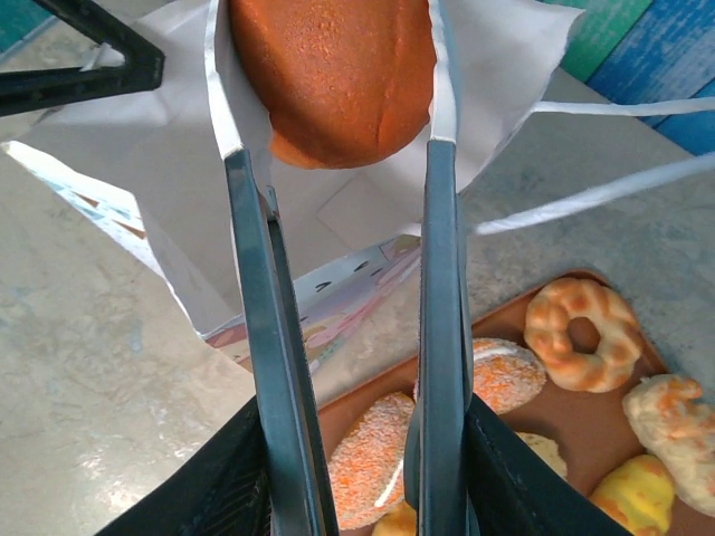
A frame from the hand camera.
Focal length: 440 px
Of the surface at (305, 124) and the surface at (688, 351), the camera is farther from the surface at (688, 351).
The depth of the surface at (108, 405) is 15 inches.
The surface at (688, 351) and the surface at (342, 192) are 14 inches apart.
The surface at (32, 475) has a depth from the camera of 14 inches.
